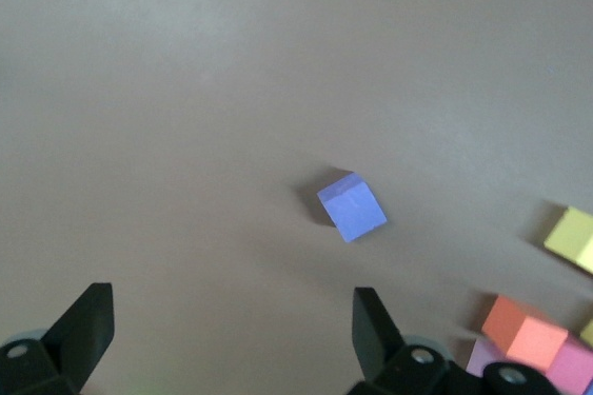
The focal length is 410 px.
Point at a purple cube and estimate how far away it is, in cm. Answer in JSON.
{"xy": [351, 204], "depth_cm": 50.5}
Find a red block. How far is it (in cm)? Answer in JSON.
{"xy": [521, 331], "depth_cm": 52.9}
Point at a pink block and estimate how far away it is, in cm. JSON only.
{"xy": [570, 371], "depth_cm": 54.2}
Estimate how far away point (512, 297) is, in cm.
58.7
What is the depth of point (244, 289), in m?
0.58
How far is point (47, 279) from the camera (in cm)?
58.2
